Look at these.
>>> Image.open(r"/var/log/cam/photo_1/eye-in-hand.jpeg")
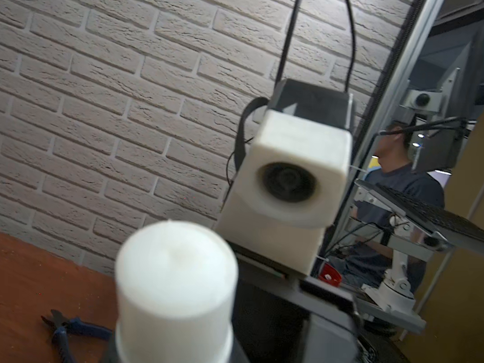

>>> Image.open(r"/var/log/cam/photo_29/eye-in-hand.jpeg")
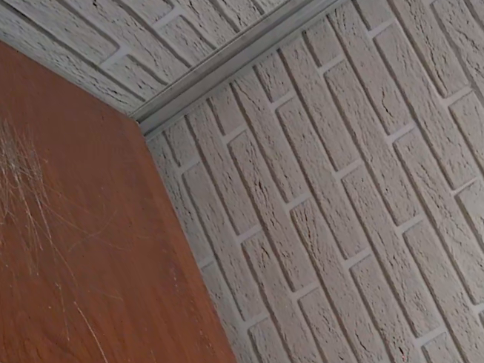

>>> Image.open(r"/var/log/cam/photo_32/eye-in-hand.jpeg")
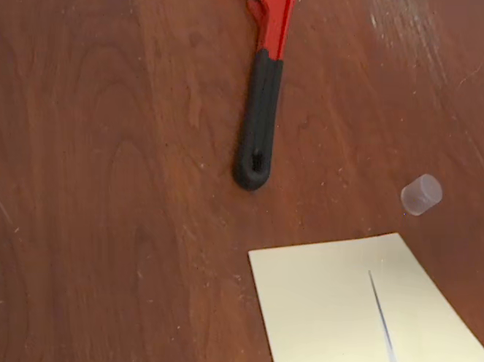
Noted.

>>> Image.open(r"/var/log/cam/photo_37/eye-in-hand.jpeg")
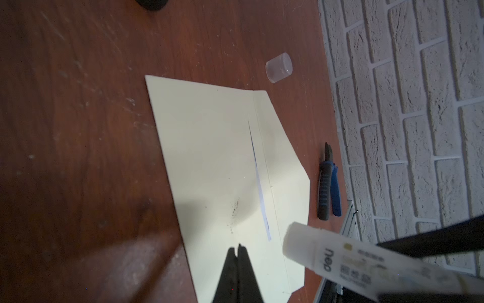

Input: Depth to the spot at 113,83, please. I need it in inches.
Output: Around 3.5 inches.
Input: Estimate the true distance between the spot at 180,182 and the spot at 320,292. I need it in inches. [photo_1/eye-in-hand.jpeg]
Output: They're about 22.3 inches apart.
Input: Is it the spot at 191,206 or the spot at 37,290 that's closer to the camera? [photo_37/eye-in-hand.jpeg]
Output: The spot at 37,290 is closer to the camera.
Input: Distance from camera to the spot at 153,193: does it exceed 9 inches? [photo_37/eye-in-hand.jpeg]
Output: no
